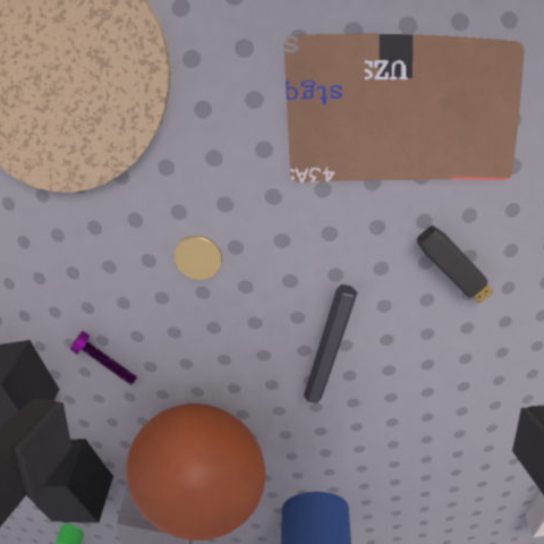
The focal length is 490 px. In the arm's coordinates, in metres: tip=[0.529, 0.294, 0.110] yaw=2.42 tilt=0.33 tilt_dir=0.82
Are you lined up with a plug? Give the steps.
Plug: at (453, 263)
Spot straight below the gripper: (297, 222)
Offset right in the image: about 0.062 m
Offset up in the image: about -0.012 m
Image right, in the arm's axes = (cos(yaw), sin(yaw)) = (cos(2.42), sin(2.42)) = (-0.751, 0.661)
Image up, in the arm's axes = (-sin(yaw), cos(yaw)) = (-0.661, -0.751)
Move = offset right * image right + offset up * image up = 0.062 * (-0.751, 0.661) + (-0.012) * (-0.661, -0.751) = (-0.039, 0.050) m
New position = tip + move = (0.529, 0.294) + (-0.039, 0.050) = (0.490, 0.344) m
Distance to move = sqrt((-0.039)^2 + 0.050^2) = 0.063 m
Lined up (within 0.02 m)? 0.063 >= 0.02, so no
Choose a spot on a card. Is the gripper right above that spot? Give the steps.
Card: at (401, 107)
Spot straight below the gripper: (297, 222)
Offset right in the image: about 0.036 m
Offset up in the image: about 0.047 m
Image right, in the arm's axes = (cos(yaw), sin(yaw)) = (cos(2.42), sin(2.42)) = (-0.751, 0.661)
Image up, in the arm's axes = (-sin(yaw), cos(yaw)) = (-0.661, -0.751)
Move = offset right * image right + offset up * image up = 0.036 * (-0.751, 0.661) + 0.047 * (-0.661, -0.751) = (-0.058, -0.012) m
New position = tip + move = (0.529, 0.294) + (-0.058, -0.012) = (0.471, 0.282) m
Distance to move = sqrt((-0.058)^2 + (-0.012)^2) = 0.059 m
Lined up (within 0.02 m)? 0.059 >= 0.02, so no
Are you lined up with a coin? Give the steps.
Coin: at (197, 257)
Spot straight below the gripper: (297, 222)
Offset right in the image: about -0.040 m
Offset up in the image: about -0.015 m
Image right, in the arm's axes = (cos(yaw), sin(yaw)) = (cos(2.42), sin(2.42)) = (-0.751, 0.661)
Image up, in the arm's axes = (-sin(yaw), cos(yaw)) = (-0.661, -0.751)
Move = offset right * image right + offset up * image up = -0.040 * (-0.751, 0.661) + (-0.015) * (-0.661, -0.751) = (0.040, -0.015) m
New position = tip + move = (0.529, 0.294) + (0.040, -0.015) = (0.569, 0.279) m
Distance to move = sqrt(0.040^2 + (-0.015)^2) = 0.043 m
Lined up (within 0.02 m)? 0.043 >= 0.02, so no
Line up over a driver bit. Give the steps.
Driver bit: at (330, 342)
Spot straight below the gripper: (297, 222)
Offset right in the image: about 0.014 m
Offset up in the image: about -0.053 m
Image right, in the arm's axes = (cos(yaw), sin(yaw)) = (cos(2.42), sin(2.42)) = (-0.751, 0.661)
Image up, in the arm's axes = (-sin(yaw), cos(yaw)) = (-0.661, -0.751)
Move = offset right * image right + offset up * image up = 0.014 * (-0.751, 0.661) + (-0.053) * (-0.661, -0.751) = (0.025, 0.049) m
New position = tip + move = (0.529, 0.294) + (0.025, 0.049) = (0.554, 0.343) m
Distance to move = sqrt(0.025^2 + 0.049^2) = 0.055 m
Lined up before the move (within 0.02 m)? 0.055 >= 0.02, so no
